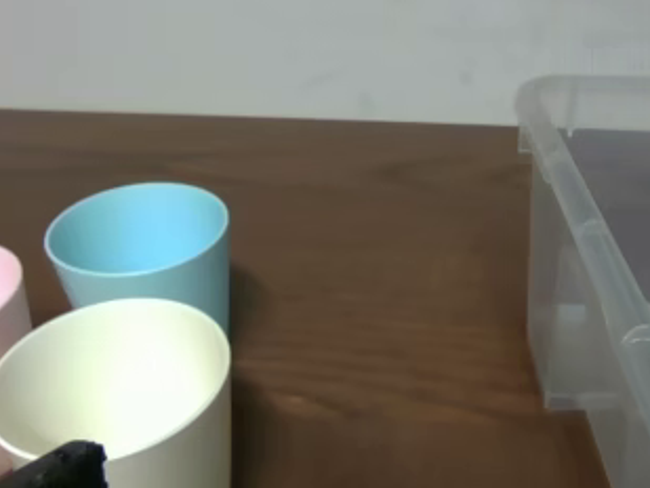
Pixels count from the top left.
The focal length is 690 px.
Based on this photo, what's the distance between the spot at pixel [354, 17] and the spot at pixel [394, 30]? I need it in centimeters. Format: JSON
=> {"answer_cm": 3.5}
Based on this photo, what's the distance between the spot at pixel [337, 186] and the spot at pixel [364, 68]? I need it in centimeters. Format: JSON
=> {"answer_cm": 13.2}
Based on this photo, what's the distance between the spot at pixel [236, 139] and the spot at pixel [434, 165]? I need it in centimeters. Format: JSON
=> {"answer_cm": 17.1}
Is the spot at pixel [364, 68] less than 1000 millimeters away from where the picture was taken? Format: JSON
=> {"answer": true}
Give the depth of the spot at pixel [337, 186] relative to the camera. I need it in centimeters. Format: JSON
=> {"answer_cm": 51.7}
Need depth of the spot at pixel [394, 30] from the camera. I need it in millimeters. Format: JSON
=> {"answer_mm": 566}
